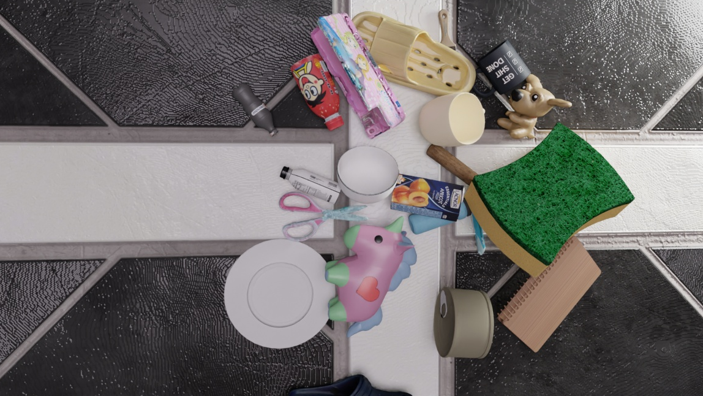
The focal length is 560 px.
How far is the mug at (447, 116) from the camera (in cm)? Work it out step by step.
Edges: (418, 119), (485, 119)
Physical span ≈ 12.5 cm
Apparent span = 485 - 418 = 67 px
Depth = focal length × physical span / apparent span = 560 × 12.5 / 67 = 104.5 cm
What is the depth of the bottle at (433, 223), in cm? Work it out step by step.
Edges: (409, 225), (468, 212)
Physical span ≈ 11.6 cm
Apparent span = √((468 - 409)² + (225 - 212)²) = 60 px
Depth = focal length × physical span / apparent span = 560 × 11.6 / 60 = 108.3 cm
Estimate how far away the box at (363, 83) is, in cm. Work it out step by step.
Edges: (323, 16), (388, 128)
Physical span ≈ 23.4 cm
Apparent span = √((388 - 323)² + (128 - 16)²) = 129 px
Depth = focal length × physical span / apparent span = 560 × 23.4 / 129 = 101.6 cm
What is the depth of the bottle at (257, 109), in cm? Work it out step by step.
Edges: (237, 85), (275, 134)
Physical span ≈ 11.3 cm
Apparent span = √((275 - 237)² + (134 - 85)²) = 62 px
Depth = focal length × physical span / apparent span = 560 × 11.3 / 62 = 102.1 cm
